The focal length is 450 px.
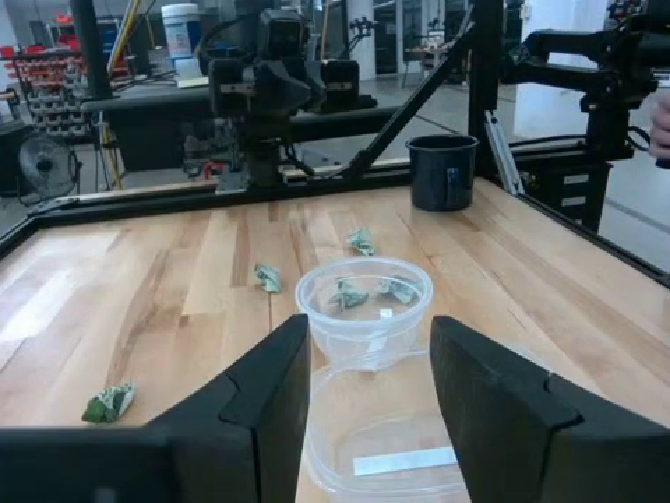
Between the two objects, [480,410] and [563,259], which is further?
[563,259]

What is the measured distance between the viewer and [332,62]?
1.856ft

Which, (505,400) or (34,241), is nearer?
(505,400)

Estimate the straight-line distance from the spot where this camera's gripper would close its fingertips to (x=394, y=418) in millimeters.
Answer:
220

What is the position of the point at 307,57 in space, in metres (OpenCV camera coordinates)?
(-0.032, -0.228, 0.533)

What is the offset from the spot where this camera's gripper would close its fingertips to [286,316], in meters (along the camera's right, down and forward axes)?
(-0.055, 0.041, 0.318)

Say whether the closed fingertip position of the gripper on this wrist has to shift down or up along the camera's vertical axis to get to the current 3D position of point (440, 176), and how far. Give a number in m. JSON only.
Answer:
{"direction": "up", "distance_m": 0.122}

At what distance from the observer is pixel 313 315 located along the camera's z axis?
1.175 ft

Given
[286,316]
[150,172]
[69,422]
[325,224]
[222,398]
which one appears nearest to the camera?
[222,398]

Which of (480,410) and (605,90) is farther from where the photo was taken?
(605,90)

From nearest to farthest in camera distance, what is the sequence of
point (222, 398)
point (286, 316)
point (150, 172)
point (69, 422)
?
1. point (222, 398)
2. point (69, 422)
3. point (286, 316)
4. point (150, 172)

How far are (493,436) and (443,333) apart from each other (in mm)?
26

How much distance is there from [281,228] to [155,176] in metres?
0.50

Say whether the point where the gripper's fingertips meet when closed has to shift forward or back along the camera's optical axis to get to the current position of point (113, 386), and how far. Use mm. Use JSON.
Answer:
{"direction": "forward", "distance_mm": 243}

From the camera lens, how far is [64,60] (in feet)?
10.95

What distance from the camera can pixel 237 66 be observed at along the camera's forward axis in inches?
20.62

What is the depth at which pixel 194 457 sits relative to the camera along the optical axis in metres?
0.04

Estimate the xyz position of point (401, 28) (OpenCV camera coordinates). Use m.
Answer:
(0.593, -1.993, 4.056)

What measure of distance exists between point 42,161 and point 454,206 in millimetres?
3415

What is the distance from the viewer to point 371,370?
348mm

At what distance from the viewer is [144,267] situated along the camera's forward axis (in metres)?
0.54

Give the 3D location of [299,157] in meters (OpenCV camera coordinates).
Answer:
(-0.069, -0.181, 0.871)

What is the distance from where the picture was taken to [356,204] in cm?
68.1

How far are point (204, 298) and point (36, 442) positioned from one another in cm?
44.9

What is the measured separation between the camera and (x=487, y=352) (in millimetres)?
84

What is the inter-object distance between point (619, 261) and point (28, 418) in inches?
21.91

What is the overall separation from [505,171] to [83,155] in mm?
3645
